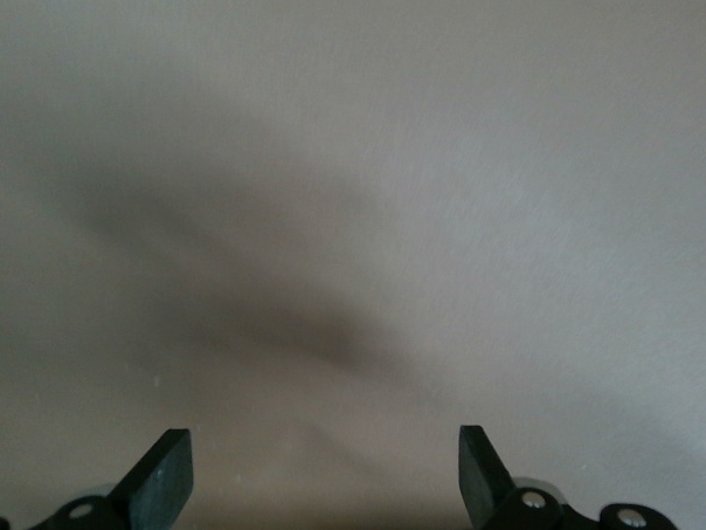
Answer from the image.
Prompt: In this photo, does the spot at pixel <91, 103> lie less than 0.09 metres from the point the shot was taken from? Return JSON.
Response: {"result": false}

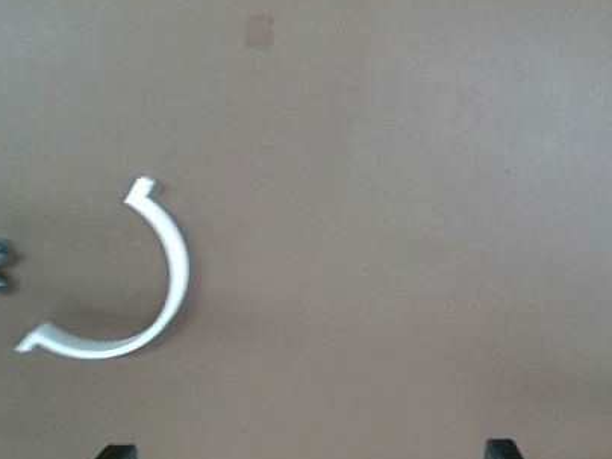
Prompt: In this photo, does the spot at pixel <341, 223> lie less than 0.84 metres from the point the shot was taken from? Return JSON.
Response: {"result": true}

